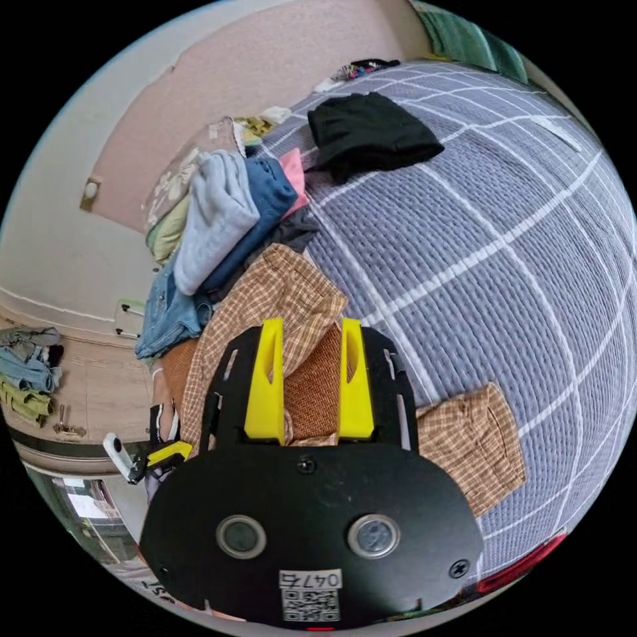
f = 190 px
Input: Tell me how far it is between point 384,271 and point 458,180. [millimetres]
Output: 169 mm.
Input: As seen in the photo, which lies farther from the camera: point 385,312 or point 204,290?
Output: Point 204,290.
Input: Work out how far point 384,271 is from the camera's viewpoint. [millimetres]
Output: 190 mm.
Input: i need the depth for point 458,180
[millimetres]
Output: 156 mm.
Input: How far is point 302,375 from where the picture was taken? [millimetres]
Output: 226 mm.
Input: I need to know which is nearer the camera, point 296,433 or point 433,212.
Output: Point 433,212.
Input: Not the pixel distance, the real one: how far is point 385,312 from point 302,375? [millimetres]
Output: 125 mm.
